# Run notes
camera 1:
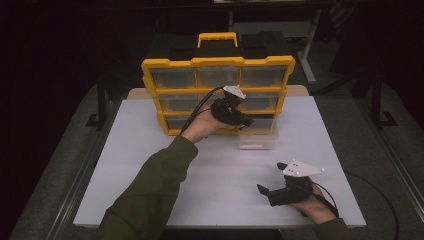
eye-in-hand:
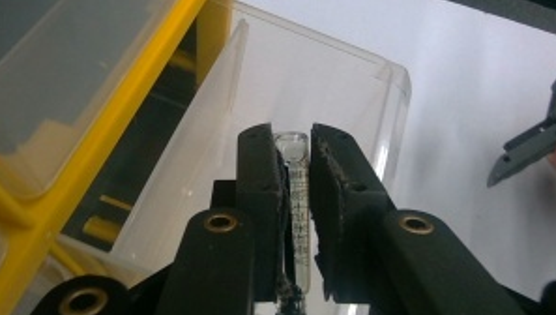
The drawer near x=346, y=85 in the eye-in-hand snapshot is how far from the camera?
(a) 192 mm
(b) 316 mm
(a)
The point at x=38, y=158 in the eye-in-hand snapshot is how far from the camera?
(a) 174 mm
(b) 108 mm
(b)
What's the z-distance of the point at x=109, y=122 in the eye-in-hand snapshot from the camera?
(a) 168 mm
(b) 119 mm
(b)
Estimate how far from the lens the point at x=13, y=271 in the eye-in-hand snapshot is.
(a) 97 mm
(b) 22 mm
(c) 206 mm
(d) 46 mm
(a)
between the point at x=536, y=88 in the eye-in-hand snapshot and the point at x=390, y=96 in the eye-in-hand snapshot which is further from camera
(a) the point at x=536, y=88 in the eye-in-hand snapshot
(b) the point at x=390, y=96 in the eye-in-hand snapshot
(a)
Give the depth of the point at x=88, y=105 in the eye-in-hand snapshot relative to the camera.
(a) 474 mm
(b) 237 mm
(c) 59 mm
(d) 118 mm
(d)
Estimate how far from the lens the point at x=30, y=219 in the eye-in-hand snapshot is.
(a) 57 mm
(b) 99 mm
(b)
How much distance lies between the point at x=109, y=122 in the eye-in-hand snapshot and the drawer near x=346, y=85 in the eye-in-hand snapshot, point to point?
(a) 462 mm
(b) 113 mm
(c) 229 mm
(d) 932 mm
(b)
